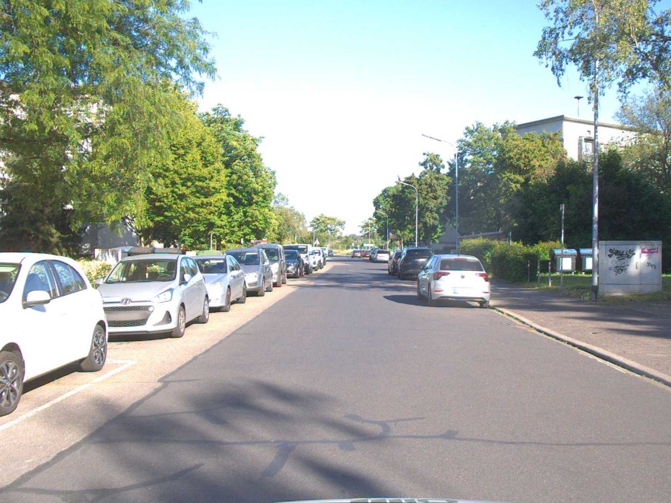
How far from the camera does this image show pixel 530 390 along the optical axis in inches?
299

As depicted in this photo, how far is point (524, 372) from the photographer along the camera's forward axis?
868 centimetres

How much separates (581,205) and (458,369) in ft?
109

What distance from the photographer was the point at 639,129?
72533 millimetres

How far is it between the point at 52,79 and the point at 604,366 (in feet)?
44.2

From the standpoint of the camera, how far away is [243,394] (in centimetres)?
736

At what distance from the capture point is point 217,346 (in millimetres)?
11280

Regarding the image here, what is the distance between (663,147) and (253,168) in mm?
50254

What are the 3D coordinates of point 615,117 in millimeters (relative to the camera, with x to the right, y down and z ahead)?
(32006, -14675, 75930)

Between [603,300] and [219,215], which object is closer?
[603,300]

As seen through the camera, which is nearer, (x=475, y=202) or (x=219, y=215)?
(x=219, y=215)

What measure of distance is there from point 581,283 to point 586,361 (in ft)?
47.6

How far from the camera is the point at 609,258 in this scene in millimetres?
19559

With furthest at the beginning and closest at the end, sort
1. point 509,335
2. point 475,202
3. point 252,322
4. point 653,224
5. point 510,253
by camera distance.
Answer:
point 475,202 > point 653,224 > point 510,253 > point 252,322 > point 509,335

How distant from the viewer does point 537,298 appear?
2035 centimetres

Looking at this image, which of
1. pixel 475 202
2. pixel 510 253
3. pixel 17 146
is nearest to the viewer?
pixel 17 146

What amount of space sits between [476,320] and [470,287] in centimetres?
335

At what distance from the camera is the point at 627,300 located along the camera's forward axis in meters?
18.4

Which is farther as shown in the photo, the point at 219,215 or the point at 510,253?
the point at 219,215

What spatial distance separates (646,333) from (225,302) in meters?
9.90

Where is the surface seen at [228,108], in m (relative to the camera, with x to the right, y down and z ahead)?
(-7.80, -9.97, 49.80)

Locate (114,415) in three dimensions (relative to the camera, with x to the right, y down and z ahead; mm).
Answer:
(-2102, 1486, 6563)

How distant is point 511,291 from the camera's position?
23210 mm
